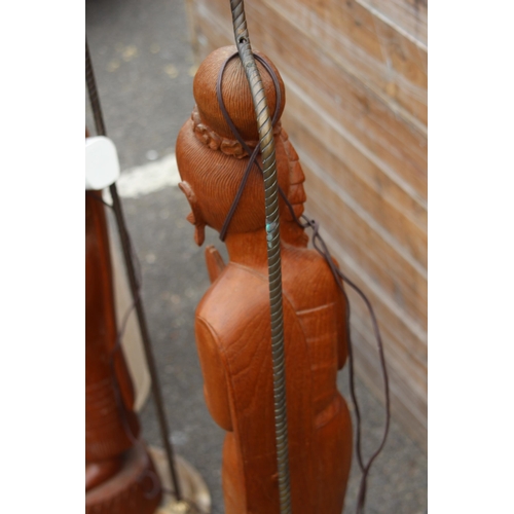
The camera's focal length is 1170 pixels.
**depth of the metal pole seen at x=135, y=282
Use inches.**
77.4

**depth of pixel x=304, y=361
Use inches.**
64.1

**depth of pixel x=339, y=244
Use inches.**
101.2

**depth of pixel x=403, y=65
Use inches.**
77.6

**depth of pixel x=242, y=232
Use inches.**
62.1

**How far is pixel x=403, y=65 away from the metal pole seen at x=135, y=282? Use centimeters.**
58.3

